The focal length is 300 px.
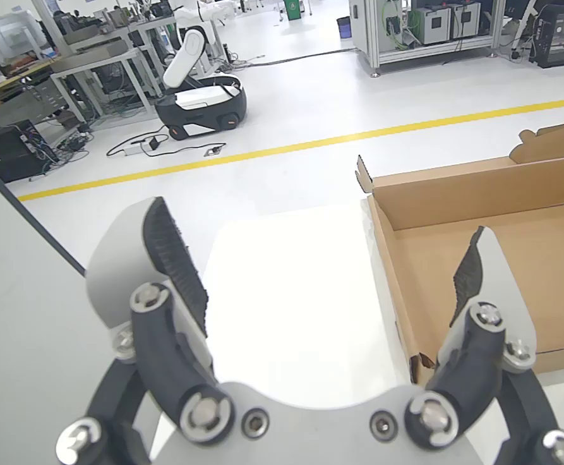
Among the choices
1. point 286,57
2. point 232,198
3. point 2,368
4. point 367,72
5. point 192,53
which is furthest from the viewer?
point 286,57

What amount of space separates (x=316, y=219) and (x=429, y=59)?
3.051 m

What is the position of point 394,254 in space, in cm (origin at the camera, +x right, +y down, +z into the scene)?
(12.0, 2.4, 31.3)

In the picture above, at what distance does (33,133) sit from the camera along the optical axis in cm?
276.1

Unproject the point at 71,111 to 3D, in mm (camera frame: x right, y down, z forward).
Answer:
(-2423, -1385, 3566)

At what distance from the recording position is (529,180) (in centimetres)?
34.5

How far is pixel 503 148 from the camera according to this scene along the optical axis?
1513 mm

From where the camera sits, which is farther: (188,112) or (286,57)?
(286,57)

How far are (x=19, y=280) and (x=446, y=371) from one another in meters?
0.581

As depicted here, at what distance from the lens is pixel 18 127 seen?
8.537 ft

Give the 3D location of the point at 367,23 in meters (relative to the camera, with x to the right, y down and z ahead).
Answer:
(0.736, -1.834, 2.445)

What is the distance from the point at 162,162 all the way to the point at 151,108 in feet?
4.241

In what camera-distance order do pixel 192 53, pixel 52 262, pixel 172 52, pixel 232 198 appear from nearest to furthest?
pixel 52 262
pixel 232 198
pixel 192 53
pixel 172 52

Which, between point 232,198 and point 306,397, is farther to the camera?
point 232,198

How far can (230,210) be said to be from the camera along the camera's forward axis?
1718 mm

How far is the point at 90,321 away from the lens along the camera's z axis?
1.900 feet

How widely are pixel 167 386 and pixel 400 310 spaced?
21.8 centimetres

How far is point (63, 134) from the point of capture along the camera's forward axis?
333.2cm

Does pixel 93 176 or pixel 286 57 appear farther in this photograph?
pixel 286 57

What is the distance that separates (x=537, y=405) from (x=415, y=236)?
33.9 centimetres

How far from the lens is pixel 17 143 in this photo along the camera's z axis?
260.8 cm

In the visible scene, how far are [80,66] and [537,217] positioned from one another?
3.914m

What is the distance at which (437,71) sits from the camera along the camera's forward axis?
7.967 ft
